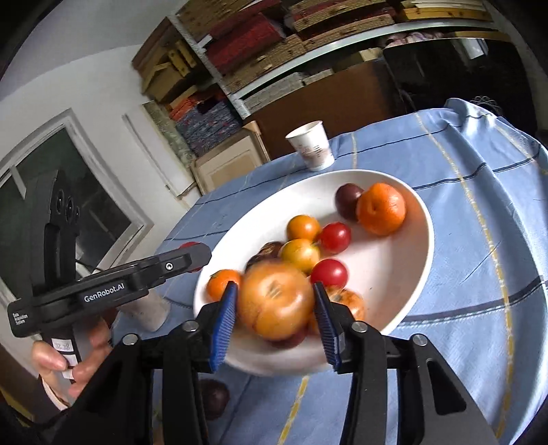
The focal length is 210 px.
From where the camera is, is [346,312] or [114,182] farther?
[114,182]

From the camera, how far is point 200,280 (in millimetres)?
242

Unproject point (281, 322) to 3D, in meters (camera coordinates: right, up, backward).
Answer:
(0.003, -0.044, -0.097)

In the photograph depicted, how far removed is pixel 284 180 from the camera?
44.4 centimetres

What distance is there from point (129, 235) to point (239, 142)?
98.6cm

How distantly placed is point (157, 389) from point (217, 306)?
22.4 centimetres

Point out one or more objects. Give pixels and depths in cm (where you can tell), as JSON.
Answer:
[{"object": "big yellow-orange striped fruit", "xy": [276, 297], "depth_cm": 10.1}, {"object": "blue checked tablecloth", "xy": [480, 257]}, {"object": "white plate", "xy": [405, 283], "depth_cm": 12.6}]

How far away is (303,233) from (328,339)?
139mm

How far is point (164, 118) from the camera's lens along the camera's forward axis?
1.373 meters

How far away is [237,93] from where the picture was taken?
3.599 feet

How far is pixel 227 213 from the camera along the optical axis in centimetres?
47.2

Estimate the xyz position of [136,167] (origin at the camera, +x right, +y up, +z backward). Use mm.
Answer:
(-989, 469, -1210)

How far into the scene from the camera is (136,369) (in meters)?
0.048

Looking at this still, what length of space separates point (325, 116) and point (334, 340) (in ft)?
3.963

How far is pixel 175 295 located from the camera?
325 millimetres

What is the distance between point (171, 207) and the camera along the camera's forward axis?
143.8cm

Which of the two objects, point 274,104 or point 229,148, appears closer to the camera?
point 274,104

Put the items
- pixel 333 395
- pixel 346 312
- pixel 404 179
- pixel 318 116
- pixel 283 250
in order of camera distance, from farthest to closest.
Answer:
pixel 318 116, pixel 404 179, pixel 283 250, pixel 333 395, pixel 346 312
